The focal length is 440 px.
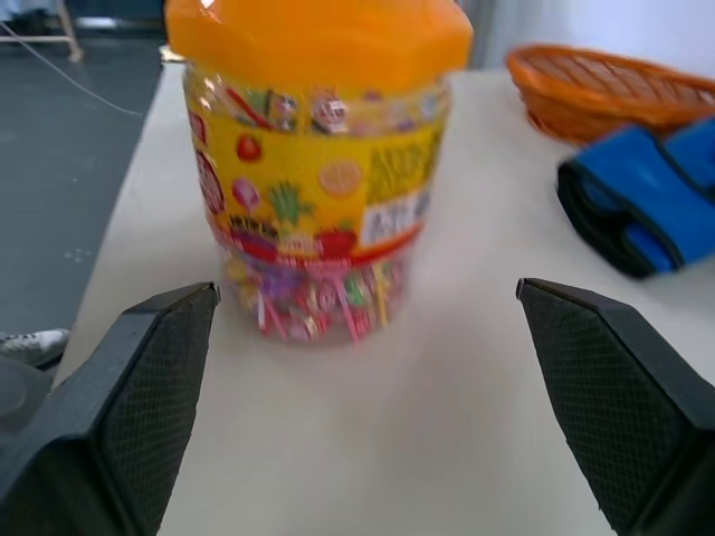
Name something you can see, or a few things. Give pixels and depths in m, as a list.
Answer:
- jar (318,168): 0.185 m

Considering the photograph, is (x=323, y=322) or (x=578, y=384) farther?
(x=323, y=322)

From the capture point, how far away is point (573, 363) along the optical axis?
8.0 centimetres

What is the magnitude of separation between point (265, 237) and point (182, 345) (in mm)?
136

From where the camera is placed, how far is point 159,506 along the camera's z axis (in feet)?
0.227

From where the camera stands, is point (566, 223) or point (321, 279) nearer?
point (321, 279)

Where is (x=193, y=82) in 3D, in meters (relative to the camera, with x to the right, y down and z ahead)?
(-0.070, -0.082, 0.193)

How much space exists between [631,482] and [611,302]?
30 millimetres

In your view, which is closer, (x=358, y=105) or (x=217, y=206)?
(x=358, y=105)

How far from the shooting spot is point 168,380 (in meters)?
0.074

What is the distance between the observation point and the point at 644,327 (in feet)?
0.233

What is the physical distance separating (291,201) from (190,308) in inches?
4.54

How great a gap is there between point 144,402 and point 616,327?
2.95 inches

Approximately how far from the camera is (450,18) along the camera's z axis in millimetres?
174

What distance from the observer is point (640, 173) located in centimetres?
34.7

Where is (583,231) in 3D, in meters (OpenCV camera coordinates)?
(0.200, -0.031, 0.376)

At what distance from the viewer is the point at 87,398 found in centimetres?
5.8

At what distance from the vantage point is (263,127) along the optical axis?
17.8 centimetres
